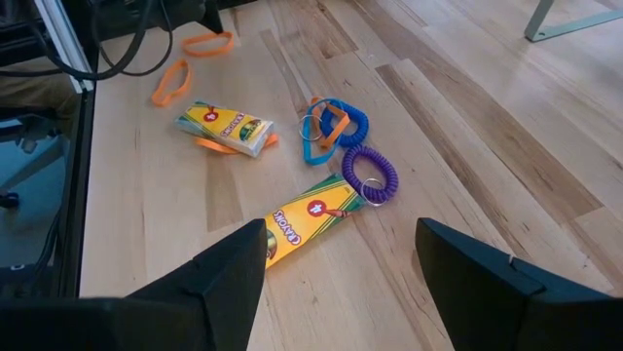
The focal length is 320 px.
Under 0.6 m from the camera, the surface at 119,203?
Answer: Yes
Estimate the camera's range to the surface at 200,269. No need to be exact.
Answer: The surface at 200,269 sits about 0.07 m away.
In this picture, how far from the camera is the surface at 18,165? No need to be exact.
Answer: Looks like 1.28 m.
